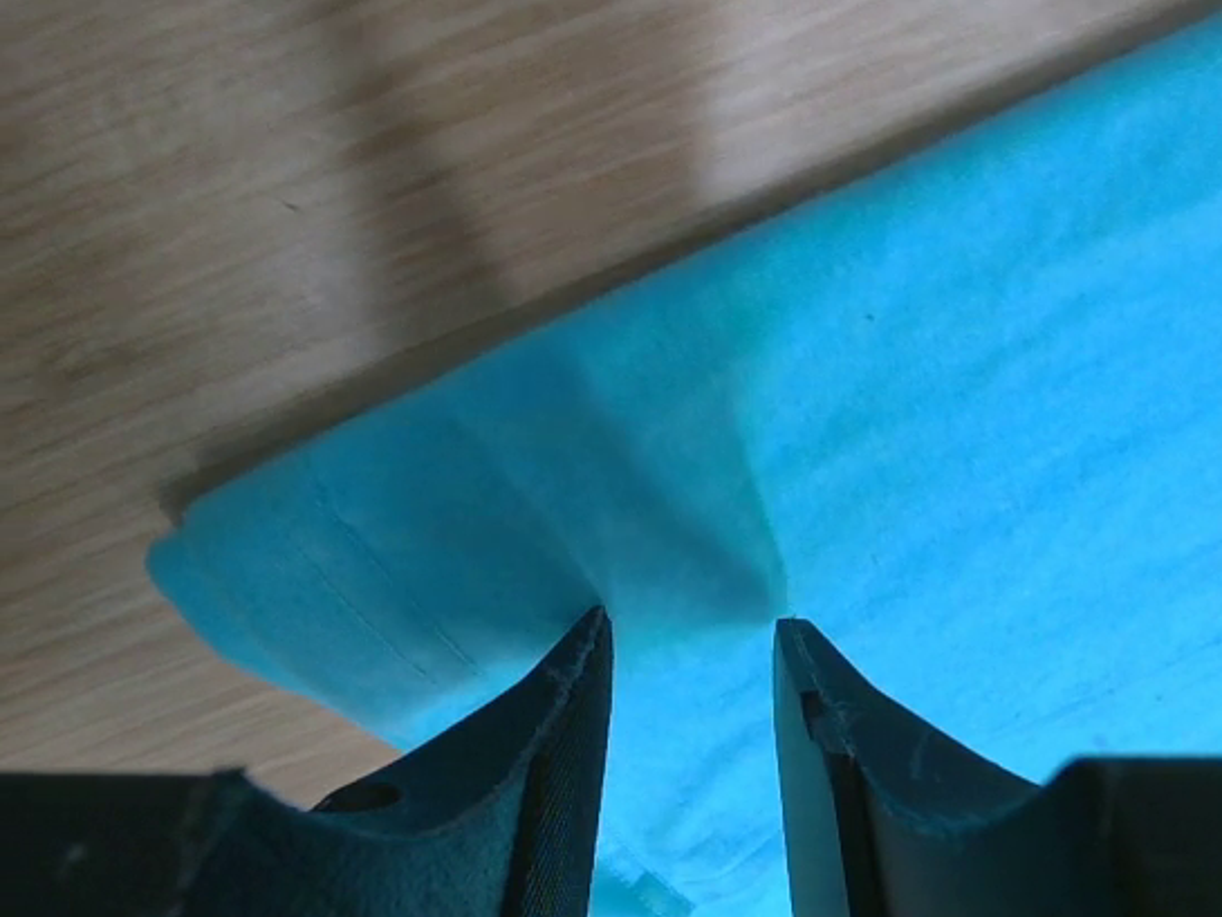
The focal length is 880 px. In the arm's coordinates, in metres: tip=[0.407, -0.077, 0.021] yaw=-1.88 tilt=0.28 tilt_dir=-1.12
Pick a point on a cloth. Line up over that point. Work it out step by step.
Cloth: pixel (1075, 382)
Going straight down, the gripper lands at: (692, 609)
Offset right in the image ≈ 0.061 m
Offset up in the image ≈ 0.039 m
Image right, in the arm's axes = (cos(yaw), sin(yaw)) = (cos(-1.88), sin(-1.88)) = (-0.304, -0.953)
Image up, in the arm's axes = (-sin(yaw), cos(yaw)) = (0.953, -0.304)
Move = offset right × image right + offset up × image up = 0.061 × (-0.304, -0.953) + 0.039 × (0.953, -0.304) = (0.019, -0.070) m
Goal = tip + move = (0.407, -0.077) + (0.019, -0.070) = (0.426, -0.147) m
Distance to move = √(0.019² + (-0.070)²) = 0.073 m
Lined up to begin with (within 0.02 m)? 0.073 ≥ 0.02, so no
